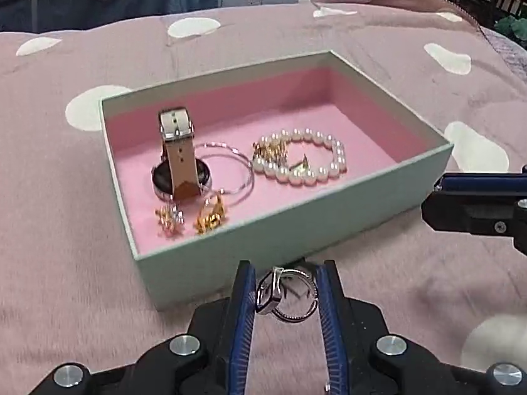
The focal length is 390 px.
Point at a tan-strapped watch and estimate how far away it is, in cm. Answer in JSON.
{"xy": [175, 125], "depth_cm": 21.8}
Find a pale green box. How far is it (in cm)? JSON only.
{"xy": [192, 266], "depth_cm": 17.5}
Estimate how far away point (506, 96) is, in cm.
39.7
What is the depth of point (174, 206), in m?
0.242
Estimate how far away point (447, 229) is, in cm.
15.7
